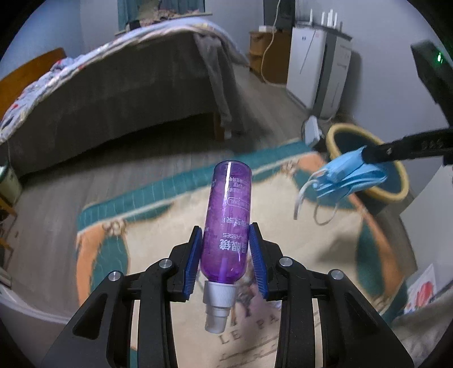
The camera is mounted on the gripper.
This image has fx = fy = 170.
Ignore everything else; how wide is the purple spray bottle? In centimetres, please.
2.9
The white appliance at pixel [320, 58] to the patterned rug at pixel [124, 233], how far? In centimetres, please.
108.4
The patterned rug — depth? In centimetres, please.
23.4
